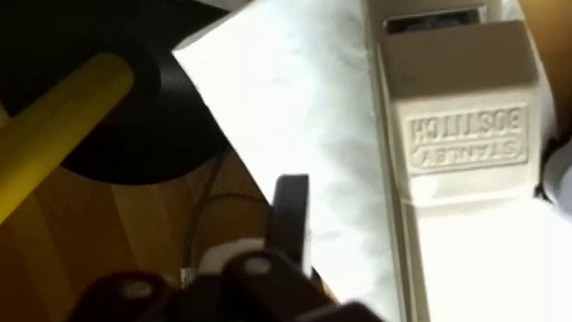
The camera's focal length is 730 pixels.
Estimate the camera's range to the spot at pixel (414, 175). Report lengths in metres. 0.159
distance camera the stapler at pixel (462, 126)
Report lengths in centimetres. 15.1
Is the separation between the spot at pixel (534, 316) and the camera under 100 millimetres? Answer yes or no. no
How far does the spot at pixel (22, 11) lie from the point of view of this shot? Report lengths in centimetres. 94.5
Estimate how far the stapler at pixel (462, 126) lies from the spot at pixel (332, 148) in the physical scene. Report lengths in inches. 2.6
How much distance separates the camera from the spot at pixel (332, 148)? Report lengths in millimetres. 212
